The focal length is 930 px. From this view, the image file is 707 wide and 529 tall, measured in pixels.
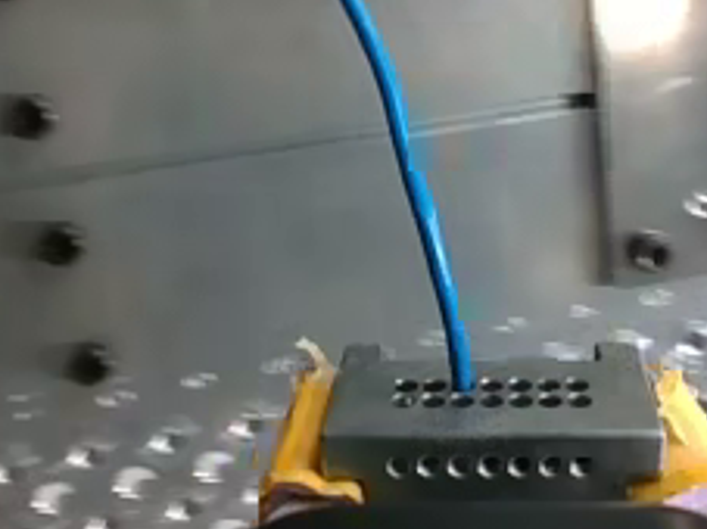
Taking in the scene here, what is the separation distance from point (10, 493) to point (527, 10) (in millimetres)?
175

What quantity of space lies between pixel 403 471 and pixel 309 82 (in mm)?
132

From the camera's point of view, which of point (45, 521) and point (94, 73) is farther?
point (45, 521)

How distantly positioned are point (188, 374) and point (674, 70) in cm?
14.2

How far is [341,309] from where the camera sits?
0.782 ft

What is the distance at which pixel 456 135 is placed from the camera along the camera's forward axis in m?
0.227

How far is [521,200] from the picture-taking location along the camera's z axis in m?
0.232

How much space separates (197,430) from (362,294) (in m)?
0.055

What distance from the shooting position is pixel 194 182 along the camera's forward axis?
22.8 centimetres

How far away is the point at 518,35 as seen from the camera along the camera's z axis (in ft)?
0.723

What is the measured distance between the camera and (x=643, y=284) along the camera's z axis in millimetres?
237

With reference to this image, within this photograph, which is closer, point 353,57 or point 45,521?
point 353,57

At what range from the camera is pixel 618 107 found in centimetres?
22.3

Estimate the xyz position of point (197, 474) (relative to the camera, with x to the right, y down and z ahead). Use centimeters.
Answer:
(-4.0, 5.4, 25.0)

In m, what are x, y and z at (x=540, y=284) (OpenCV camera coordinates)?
(0.048, 0.005, 0.238)

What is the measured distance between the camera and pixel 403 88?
0.733ft

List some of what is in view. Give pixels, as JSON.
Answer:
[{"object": "blue cable", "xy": [397, 138]}]
